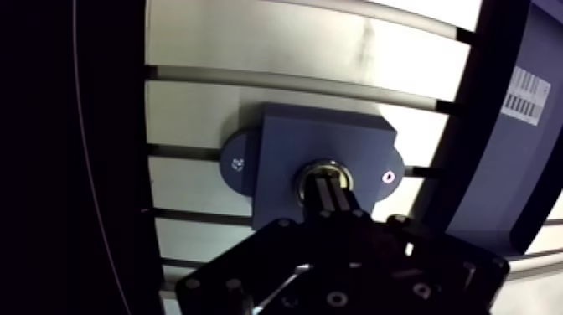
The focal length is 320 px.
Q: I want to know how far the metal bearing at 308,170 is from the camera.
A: 175 millimetres.
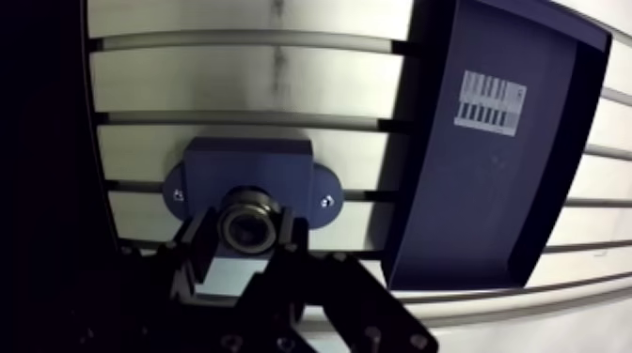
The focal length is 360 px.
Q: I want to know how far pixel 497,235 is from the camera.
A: 256 millimetres.
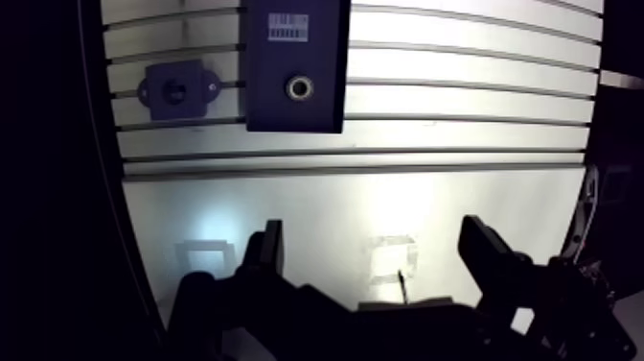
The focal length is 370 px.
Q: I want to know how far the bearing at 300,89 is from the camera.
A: 472 millimetres.
